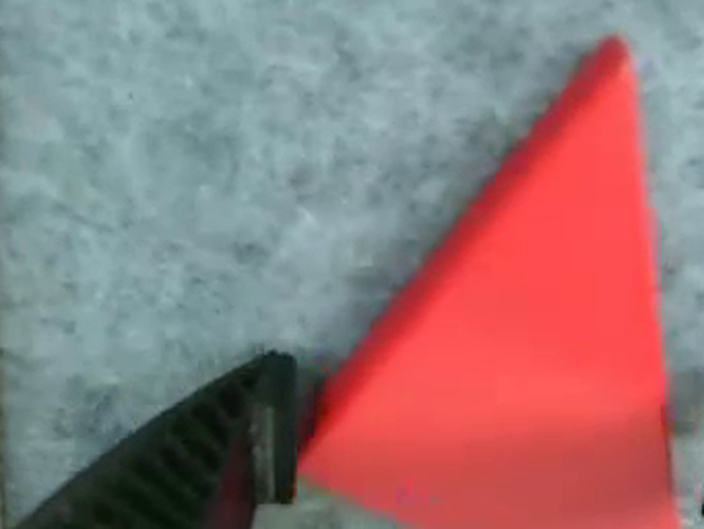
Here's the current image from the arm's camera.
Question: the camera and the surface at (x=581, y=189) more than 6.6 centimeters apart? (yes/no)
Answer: Yes

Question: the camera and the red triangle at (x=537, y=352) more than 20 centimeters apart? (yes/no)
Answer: No

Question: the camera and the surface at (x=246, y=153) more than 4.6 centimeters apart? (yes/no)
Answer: Yes

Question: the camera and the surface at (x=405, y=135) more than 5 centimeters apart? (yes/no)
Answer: Yes

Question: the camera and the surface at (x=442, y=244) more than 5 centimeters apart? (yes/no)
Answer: Yes

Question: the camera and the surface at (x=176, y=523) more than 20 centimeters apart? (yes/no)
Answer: No

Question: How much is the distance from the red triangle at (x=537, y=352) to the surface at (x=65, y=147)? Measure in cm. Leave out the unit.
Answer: 6.0

